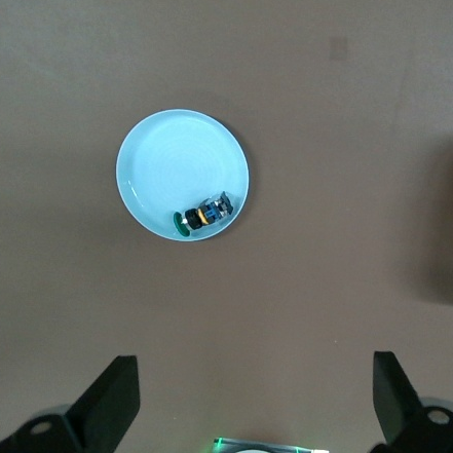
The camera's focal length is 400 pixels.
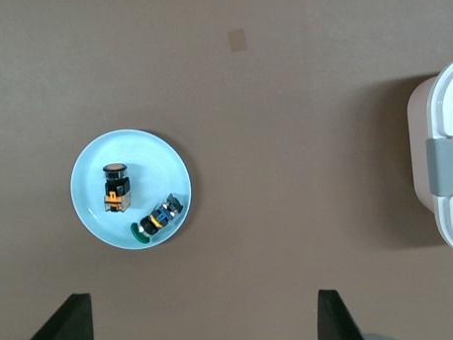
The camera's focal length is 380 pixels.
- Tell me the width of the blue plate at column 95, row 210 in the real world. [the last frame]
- 0.188 meters.
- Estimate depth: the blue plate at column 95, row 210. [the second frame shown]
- 0.603 meters.
